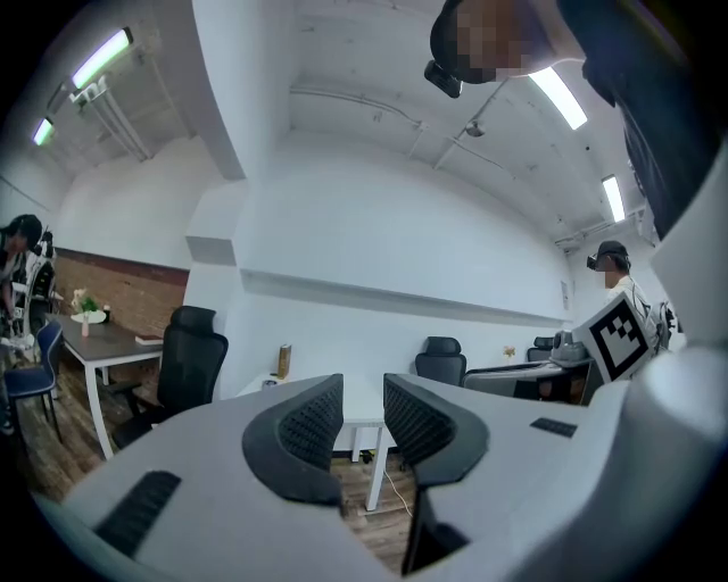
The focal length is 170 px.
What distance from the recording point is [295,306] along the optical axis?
1253mm

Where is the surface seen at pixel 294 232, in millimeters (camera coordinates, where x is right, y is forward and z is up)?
(-524, 1179, 428)

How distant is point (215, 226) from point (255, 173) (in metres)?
0.550

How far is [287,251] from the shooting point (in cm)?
114.4

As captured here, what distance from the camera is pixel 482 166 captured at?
153.1cm

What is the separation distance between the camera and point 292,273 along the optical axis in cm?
113.1

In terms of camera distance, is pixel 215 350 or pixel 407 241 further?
pixel 407 241

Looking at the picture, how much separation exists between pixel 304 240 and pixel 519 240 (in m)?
2.788

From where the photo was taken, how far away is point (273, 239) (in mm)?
1133

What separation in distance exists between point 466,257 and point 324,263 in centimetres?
135.8

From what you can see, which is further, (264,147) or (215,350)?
(264,147)

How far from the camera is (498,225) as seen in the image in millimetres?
1831

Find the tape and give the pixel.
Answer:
(270, 382)

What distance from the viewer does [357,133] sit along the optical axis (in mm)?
1420

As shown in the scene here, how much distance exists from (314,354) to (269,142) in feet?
5.988

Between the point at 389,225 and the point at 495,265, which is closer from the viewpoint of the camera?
the point at 389,225

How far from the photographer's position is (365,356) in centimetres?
131.9

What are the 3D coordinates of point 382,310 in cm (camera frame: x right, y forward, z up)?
(14.8, 142.0, -17.3)
